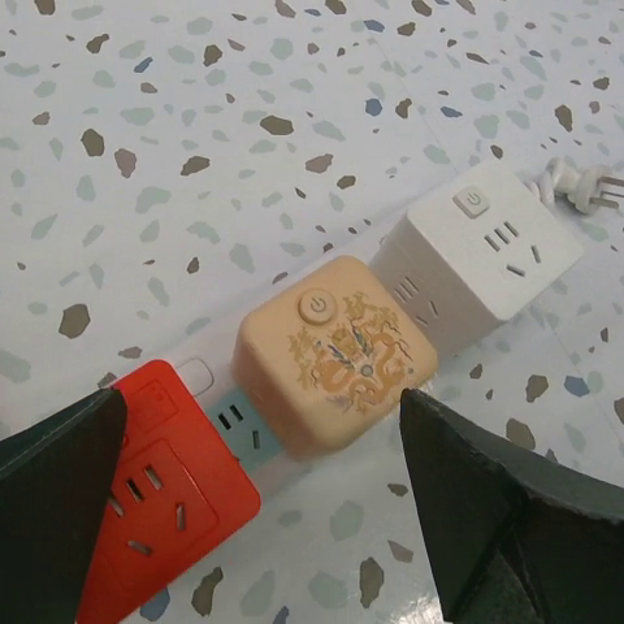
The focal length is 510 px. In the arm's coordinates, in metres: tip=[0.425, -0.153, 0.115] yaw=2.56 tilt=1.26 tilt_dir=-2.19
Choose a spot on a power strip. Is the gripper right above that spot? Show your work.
Power strip: at (234, 419)
Spot straight below the gripper: (244, 444)
Gap right in the picture ≈ -0.004 m
Gap up in the picture ≈ 0.010 m
Picture right, in the arm's axes = (cos(yaw), sin(yaw)) = (cos(2.56), sin(2.56)) = (-0.836, 0.549)
Picture up, in the arm's axes = (-sin(yaw), cos(yaw)) = (-0.549, -0.836)
Move = gap right · picture right + gap up · picture up = -0.004 · (-0.836, 0.549) + 0.010 · (-0.549, -0.836) = (-0.002, -0.011) m
New position = tip + move = (0.425, -0.153) + (-0.002, -0.011) = (0.423, -0.164) m
Length of the move = √((-0.002)² + (-0.011)²) = 0.011 m
Lined up (within 0.02 m)? 0.011 < 0.02, so yes
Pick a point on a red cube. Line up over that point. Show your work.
Red cube: at (170, 501)
Spot straight below the gripper: (244, 444)
Gap right in the picture ≈ -0.025 m
Gap up in the picture ≈ -0.027 m
Picture right, in the arm's axes = (cos(yaw), sin(yaw)) = (cos(2.56), sin(2.56)) = (-0.836, 0.549)
Picture up, in the arm's axes = (-sin(yaw), cos(yaw)) = (-0.549, -0.836)
Move = gap right · picture right + gap up · picture up = -0.025 · (-0.836, 0.549) + (-0.027) · (-0.549, -0.836) = (0.036, 0.009) m
New position = tip + move = (0.425, -0.153) + (0.036, 0.009) = (0.461, -0.144) m
Length of the move = √(0.036² + 0.009²) = 0.037 m
Lined up before the move (within 0.02 m)? 0.037 ≥ 0.02, so no
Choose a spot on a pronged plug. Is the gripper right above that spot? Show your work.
Pronged plug: at (586, 193)
Spot straight below the gripper: (244, 444)
Gap right in the picture ≈ 0.212 m
Gap up in the picture ≈ 0.162 m
Picture right, in the arm's axes = (cos(yaw), sin(yaw)) = (cos(2.56), sin(2.56)) = (-0.836, 0.549)
Picture up, in the arm's axes = (-sin(yaw), cos(yaw)) = (-0.549, -0.836)
Move = gap right · picture right + gap up · picture up = 0.212 · (-0.836, 0.549) + 0.162 · (-0.549, -0.836) = (-0.266, -0.019) m
New position = tip + move = (0.425, -0.153) + (-0.266, -0.019) = (0.159, -0.172) m
Length of the move = √((-0.266)² + (-0.019)²) = 0.267 m
Lined up (within 0.02 m)? 0.267 ≥ 0.02, so no
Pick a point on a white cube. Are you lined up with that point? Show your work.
White cube: at (482, 267)
Spot straight below the gripper: (244, 444)
Gap right in the picture ≈ 0.087 m
Gap up in the picture ≈ 0.060 m
Picture right, in the arm's axes = (cos(yaw), sin(yaw)) = (cos(2.56), sin(2.56)) = (-0.836, 0.549)
Picture up, in the arm's axes = (-sin(yaw), cos(yaw)) = (-0.549, -0.836)
Move = gap right · picture right + gap up · picture up = 0.087 · (-0.836, 0.549) + 0.060 · (-0.549, -0.836) = (-0.106, -0.002) m
New position = tip + move = (0.425, -0.153) + (-0.106, -0.002) = (0.319, -0.155) m
Length of the move = √((-0.106)² + (-0.002)²) = 0.106 m
Lined up (within 0.02 m)? 0.106 ≥ 0.02, so no
